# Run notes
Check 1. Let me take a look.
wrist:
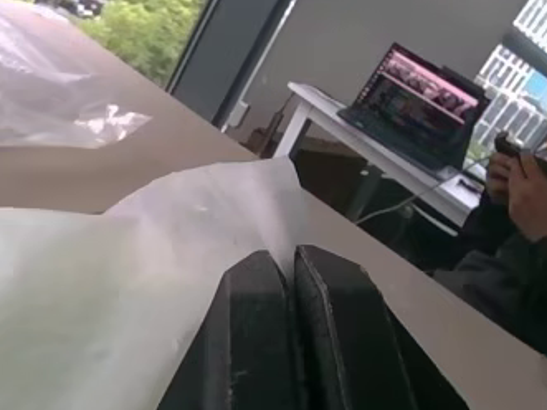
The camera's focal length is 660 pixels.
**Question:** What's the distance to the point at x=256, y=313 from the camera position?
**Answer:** 74 millimetres

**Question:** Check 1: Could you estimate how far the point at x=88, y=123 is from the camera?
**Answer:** 480 millimetres

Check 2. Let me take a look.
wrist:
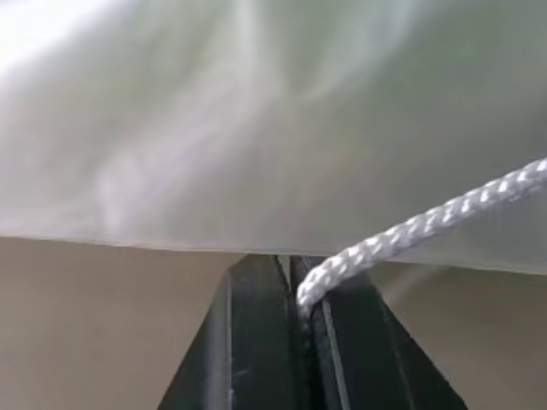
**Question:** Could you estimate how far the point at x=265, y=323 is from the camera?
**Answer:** 71 millimetres

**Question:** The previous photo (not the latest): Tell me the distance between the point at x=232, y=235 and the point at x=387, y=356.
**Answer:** 43 millimetres

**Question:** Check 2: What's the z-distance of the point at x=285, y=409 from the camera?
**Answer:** 61 millimetres

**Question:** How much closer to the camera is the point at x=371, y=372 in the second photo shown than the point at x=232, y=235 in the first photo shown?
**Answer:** 41 millimetres

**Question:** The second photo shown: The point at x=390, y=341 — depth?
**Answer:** 71 millimetres

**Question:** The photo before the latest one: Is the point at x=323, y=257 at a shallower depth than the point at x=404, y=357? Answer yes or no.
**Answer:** No

